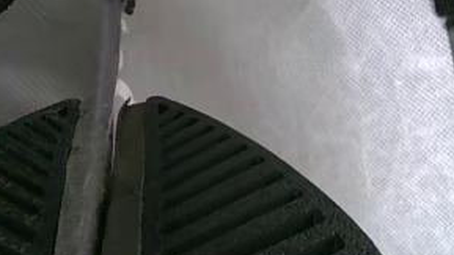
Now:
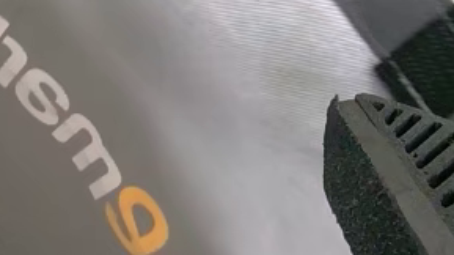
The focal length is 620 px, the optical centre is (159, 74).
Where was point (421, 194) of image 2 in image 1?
on the gripper
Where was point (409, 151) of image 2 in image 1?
on the gripper
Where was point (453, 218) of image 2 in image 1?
on the gripper
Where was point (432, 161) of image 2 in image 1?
on the gripper
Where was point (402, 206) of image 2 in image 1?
on the gripper
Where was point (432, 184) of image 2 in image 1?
on the gripper
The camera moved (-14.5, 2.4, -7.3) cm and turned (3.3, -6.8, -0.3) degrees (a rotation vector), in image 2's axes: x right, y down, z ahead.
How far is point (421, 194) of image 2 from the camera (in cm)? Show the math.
In image 1: it moves with the camera, so can't triangulate
Depth ≈ 8.5 cm
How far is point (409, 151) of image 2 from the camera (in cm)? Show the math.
In image 1: it moves with the camera, so can't triangulate
Depth ≈ 9.7 cm
